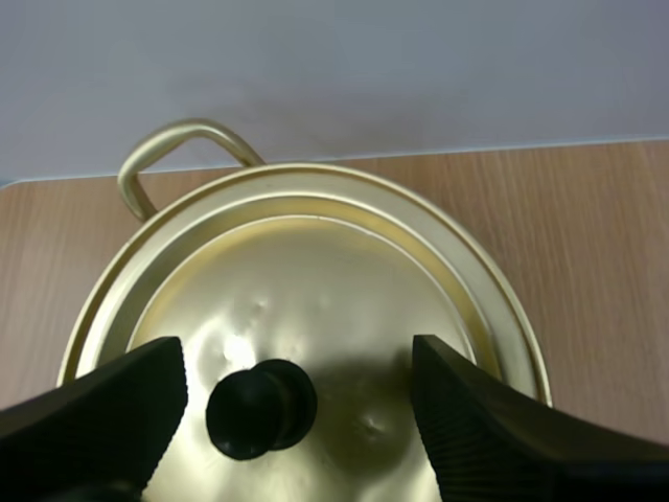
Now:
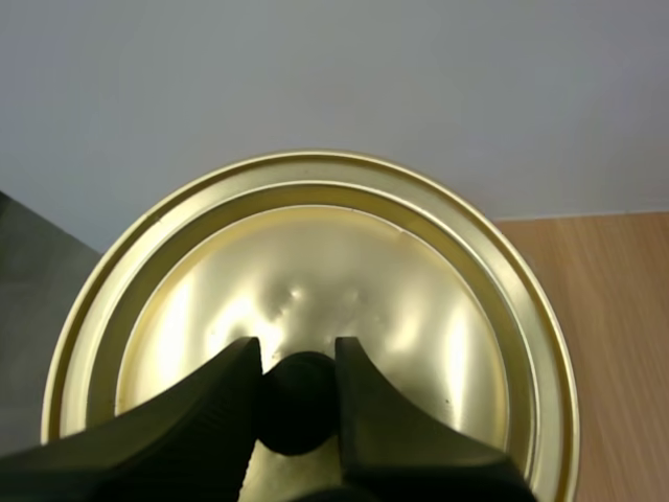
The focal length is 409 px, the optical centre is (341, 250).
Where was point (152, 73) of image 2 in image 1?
out of view
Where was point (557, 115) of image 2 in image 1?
out of view
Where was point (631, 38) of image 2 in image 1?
out of view
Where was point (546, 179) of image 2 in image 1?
[650, 74]
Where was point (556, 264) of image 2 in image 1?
[630, 242]
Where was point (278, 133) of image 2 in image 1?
out of view
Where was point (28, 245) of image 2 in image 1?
out of view
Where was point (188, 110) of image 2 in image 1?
out of view
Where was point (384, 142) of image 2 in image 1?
out of view
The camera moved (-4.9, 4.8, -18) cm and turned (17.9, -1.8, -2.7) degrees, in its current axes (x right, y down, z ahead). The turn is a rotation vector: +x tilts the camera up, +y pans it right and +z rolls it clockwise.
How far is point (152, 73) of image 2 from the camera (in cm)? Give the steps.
In image 1: out of view, so can't triangulate
Estimated depth ≈ 27.7 cm
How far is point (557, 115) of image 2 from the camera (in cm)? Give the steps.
In image 1: out of view, so can't triangulate
Estimated depth ≈ 28.1 cm
